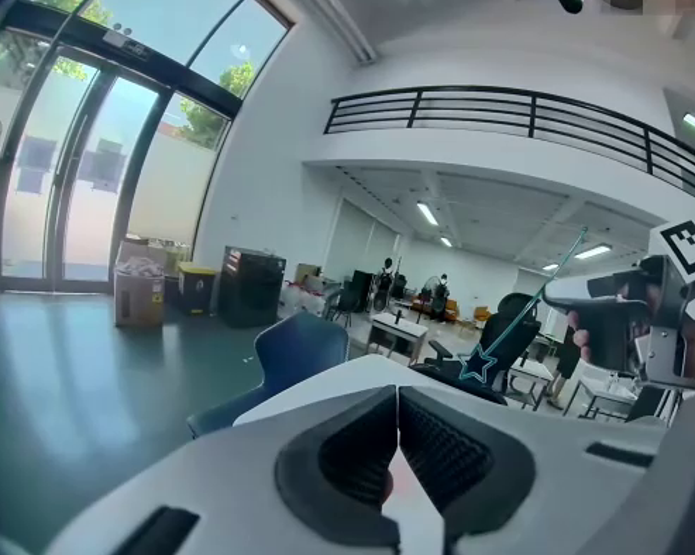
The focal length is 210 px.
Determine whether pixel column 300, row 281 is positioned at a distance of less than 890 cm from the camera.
yep

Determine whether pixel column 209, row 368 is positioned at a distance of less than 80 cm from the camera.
nope

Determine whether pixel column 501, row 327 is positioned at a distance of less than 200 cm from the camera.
yep

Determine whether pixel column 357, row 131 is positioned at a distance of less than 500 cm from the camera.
yep

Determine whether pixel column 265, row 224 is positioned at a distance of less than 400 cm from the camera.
yep

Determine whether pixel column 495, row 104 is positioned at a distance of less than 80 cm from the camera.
nope

